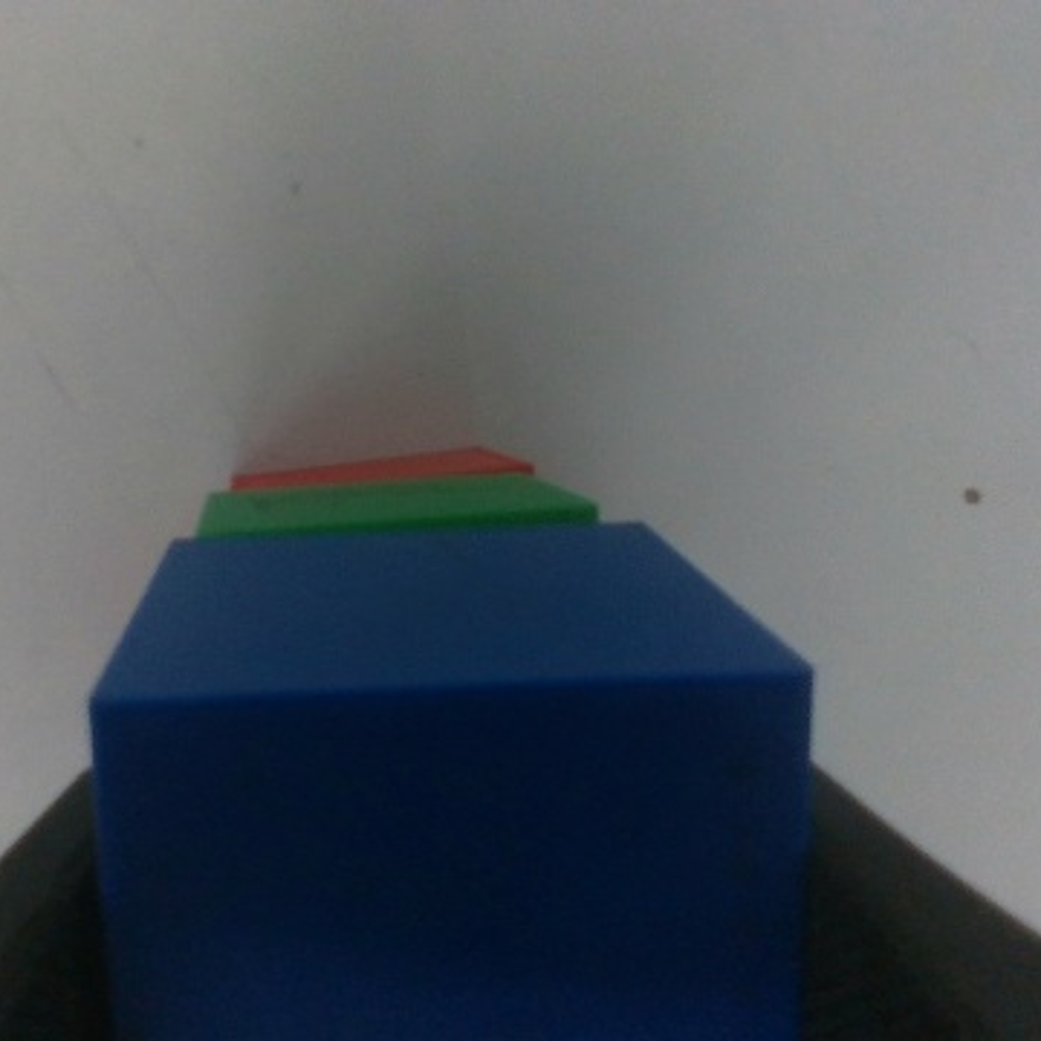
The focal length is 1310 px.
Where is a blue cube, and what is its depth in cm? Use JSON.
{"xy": [452, 756], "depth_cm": 10.1}
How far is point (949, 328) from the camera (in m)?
0.262
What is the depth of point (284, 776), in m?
0.100
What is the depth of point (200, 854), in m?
0.100
